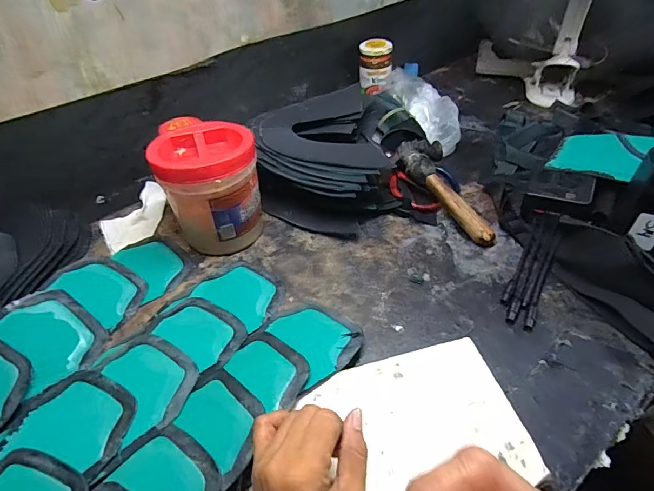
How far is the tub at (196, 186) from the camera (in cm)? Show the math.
Opposite edges: (202, 120), (202, 254)
Physical span ~ 16.8 cm
Span in the image = 254 - 120 = 134 px
Focal length ~ 410 px
Depth = focal length * physical span / span in the image = 410 * 16.8 / 134 = 51.4 cm
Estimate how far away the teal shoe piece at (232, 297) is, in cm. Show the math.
Opposite edges: (198, 284), (261, 324)
Physical span ~ 9.0 cm
Span in the image = sqrt((261 - 198)**2 + (324 - 284)**2) = 75 px
Depth = focal length * physical span / span in the image = 410 * 9.0 / 75 = 49.2 cm
